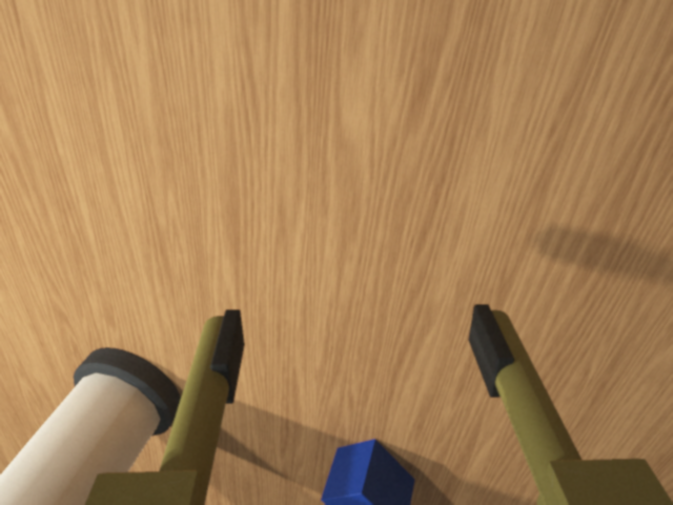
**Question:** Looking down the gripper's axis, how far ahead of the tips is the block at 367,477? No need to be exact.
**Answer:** 10 centimeters

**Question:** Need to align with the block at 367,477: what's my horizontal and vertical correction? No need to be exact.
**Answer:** 2 centimeters to the right, 21 centimeters down

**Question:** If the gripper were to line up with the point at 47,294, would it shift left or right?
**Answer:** Left

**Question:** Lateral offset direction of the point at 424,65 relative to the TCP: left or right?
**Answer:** Right

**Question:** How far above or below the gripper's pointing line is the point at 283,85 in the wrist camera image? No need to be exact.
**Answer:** 5 centimeters up

